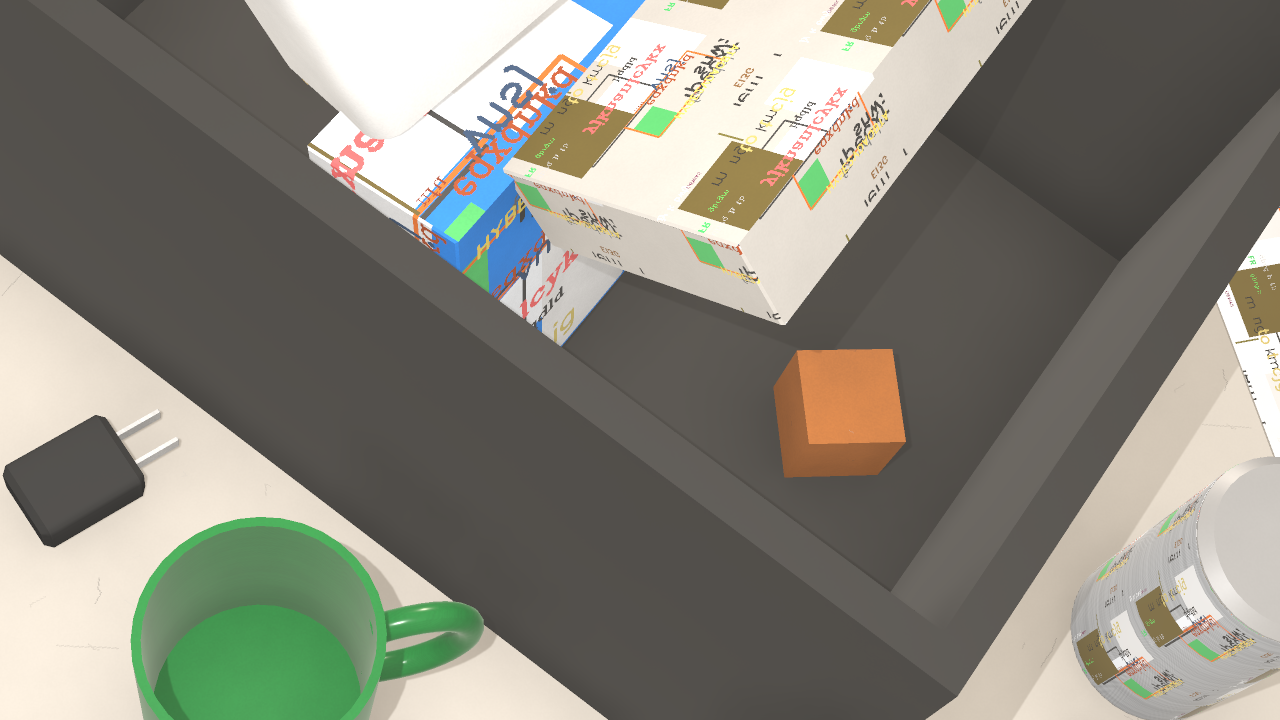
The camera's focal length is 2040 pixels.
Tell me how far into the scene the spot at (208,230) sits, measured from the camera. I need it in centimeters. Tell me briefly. I'd say 61.0 cm.
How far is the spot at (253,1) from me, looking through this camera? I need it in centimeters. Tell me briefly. Its depth is about 62.3 cm.
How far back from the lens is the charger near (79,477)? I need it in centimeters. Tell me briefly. Looks like 71.8 cm.
